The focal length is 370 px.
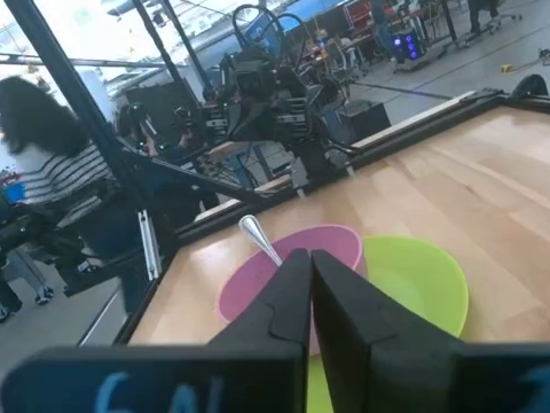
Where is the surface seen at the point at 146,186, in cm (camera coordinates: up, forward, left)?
(4.2, 77.9, 26.8)

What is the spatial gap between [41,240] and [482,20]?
17.090 ft

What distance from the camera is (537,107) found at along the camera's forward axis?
2.014 feet

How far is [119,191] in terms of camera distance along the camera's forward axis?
781 millimetres

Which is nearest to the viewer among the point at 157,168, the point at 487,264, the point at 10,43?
the point at 487,264

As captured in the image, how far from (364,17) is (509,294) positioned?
459.0cm

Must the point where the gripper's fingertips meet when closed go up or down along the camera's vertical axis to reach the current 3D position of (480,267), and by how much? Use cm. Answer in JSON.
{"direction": "down", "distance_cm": 3.9}

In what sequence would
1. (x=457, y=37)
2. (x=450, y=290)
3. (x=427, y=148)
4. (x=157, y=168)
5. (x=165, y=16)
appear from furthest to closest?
(x=457, y=37), (x=165, y=16), (x=157, y=168), (x=427, y=148), (x=450, y=290)

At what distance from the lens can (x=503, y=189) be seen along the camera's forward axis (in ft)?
1.473

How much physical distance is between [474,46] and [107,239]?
4.757 meters

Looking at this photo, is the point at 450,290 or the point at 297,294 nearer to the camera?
the point at 297,294

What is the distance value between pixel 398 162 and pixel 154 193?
49.7 cm

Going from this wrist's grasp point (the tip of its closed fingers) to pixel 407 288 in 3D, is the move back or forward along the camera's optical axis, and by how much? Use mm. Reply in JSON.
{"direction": "forward", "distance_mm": 250}

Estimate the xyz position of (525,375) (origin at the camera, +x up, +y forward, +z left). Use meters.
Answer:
(-0.016, 0.034, -0.024)

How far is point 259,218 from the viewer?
0.748 meters

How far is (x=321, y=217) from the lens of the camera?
0.620 metres

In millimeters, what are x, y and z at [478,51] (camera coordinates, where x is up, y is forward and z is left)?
(1756, 4149, -2300)

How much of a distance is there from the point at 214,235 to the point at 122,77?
11.358 feet

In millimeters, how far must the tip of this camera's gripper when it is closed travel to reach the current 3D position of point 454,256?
325

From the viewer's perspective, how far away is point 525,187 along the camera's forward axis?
433mm

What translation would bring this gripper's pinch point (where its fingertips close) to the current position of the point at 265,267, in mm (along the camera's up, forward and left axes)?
(-48, 298, 23)

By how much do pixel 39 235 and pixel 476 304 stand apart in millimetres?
831

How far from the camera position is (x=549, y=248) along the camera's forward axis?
33.1 cm

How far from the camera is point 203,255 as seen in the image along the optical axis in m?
0.715

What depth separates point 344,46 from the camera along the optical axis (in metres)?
4.265

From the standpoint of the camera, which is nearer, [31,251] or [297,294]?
[297,294]

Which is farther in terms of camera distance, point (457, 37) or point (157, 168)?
point (457, 37)
